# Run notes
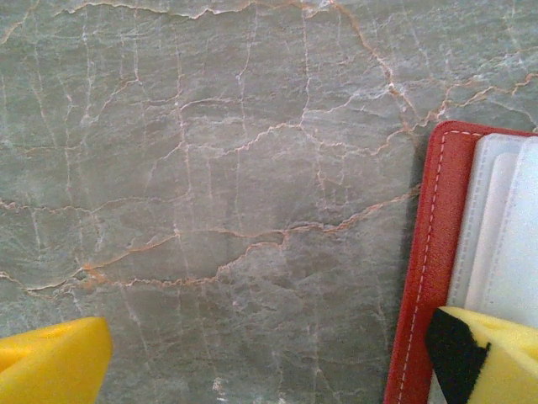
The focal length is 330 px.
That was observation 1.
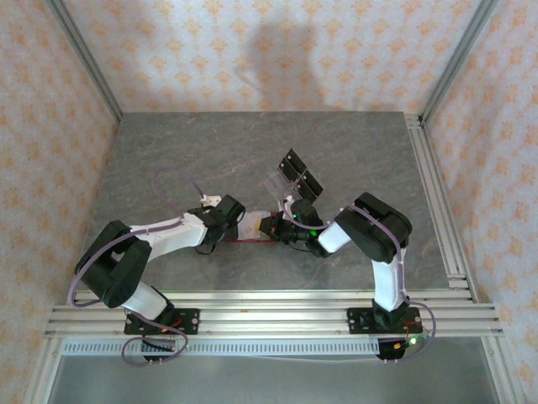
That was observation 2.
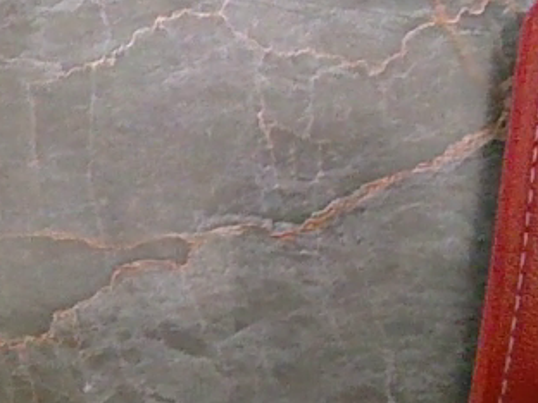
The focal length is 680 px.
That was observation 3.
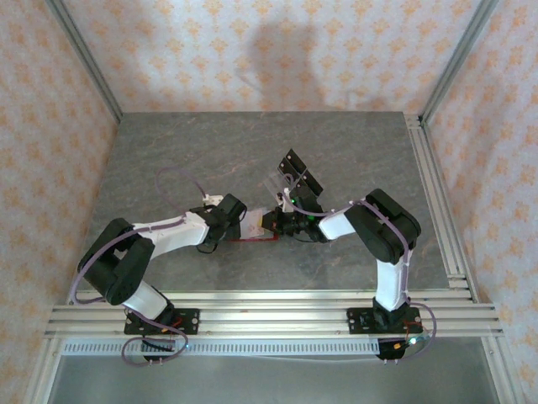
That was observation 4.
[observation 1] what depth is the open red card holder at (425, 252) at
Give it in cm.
Roughly 9.9 centimetres.
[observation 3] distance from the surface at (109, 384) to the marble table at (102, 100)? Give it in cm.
Roughly 4.5 centimetres.
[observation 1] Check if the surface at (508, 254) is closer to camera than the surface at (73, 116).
Yes.
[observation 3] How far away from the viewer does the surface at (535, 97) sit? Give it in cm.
Roughly 9.8 centimetres.
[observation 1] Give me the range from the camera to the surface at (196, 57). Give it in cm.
Roughly 11.6 centimetres.
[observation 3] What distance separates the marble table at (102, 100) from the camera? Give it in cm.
Roughly 10.6 centimetres.
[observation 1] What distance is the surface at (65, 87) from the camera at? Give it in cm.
Roughly 12.4 centimetres.
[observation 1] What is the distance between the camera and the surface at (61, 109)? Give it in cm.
Roughly 12.3 centimetres.
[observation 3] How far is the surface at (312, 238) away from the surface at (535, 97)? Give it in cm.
Roughly 3.8 centimetres.
